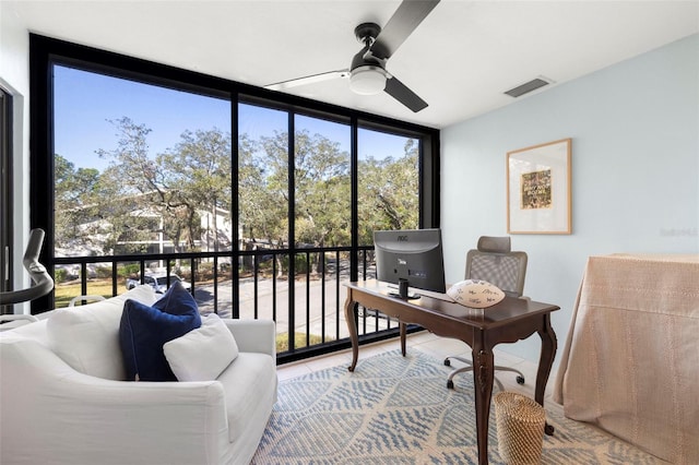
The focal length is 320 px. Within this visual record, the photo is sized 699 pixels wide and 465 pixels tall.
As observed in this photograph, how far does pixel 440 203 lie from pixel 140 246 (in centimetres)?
306

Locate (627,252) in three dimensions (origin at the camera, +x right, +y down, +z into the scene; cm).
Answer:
(199, 14, 228)

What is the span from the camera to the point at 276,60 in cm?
227

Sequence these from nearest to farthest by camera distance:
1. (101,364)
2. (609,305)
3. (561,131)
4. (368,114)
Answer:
(101,364) < (609,305) < (561,131) < (368,114)

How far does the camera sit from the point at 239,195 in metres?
2.73

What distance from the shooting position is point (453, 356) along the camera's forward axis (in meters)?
2.89

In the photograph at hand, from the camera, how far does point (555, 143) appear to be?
107 inches

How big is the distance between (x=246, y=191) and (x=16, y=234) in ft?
4.67

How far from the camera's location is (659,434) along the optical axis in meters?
1.66

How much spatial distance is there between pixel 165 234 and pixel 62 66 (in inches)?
50.4

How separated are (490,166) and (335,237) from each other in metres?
1.74

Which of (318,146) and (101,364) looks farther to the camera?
(318,146)

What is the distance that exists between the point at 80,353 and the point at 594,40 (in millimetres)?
3247

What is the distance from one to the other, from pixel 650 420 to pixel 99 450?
8.33 feet

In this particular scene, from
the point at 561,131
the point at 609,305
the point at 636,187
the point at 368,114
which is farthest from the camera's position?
the point at 368,114

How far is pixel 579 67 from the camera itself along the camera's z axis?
2.39 metres

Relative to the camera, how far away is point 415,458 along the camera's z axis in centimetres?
166

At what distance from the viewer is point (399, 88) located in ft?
6.65

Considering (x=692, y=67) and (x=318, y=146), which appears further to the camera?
(x=318, y=146)

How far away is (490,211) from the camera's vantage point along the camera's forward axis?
3262 mm

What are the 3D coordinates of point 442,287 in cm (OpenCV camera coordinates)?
(55, 33, 188)

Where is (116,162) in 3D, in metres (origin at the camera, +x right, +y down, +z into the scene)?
(-1.65, -0.50, 2.26)

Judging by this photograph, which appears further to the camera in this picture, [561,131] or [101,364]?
[561,131]
